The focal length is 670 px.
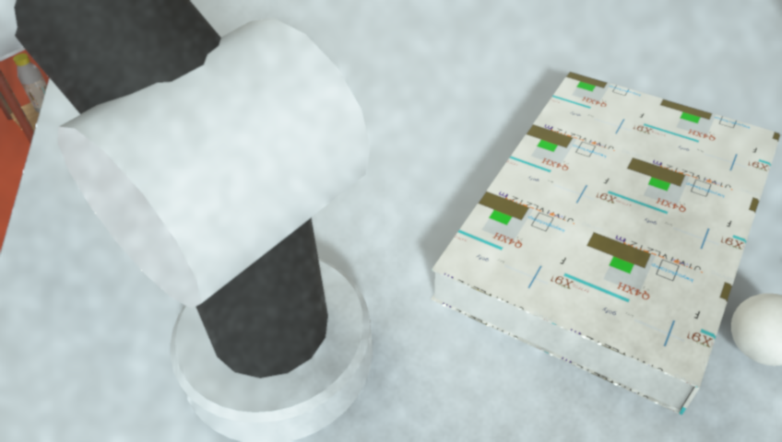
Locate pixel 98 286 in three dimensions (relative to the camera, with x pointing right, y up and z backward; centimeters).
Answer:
(-20.2, -4.6, -46.5)

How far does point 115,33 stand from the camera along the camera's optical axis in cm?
26.4

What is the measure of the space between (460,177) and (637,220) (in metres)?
0.140

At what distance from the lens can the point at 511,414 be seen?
1.289ft

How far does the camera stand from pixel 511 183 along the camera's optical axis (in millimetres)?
475

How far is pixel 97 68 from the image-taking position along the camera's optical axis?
266mm

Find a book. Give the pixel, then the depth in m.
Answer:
(613, 236), 0.439 m

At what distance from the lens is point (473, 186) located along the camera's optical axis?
1.707 ft

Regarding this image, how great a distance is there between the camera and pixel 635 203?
1.503 feet

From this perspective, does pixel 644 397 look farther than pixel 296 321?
Yes

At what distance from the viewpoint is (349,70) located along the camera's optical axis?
2.059 feet

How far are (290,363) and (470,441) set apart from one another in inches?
4.39

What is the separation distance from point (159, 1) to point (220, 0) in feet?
1.564

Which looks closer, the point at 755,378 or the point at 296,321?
the point at 296,321

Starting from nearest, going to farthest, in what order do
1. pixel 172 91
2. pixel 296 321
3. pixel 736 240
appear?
pixel 172 91 → pixel 296 321 → pixel 736 240

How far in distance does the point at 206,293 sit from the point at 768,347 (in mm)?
315

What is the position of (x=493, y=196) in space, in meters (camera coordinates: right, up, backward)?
(0.071, 0.017, -0.467)

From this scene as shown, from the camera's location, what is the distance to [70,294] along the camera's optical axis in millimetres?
461
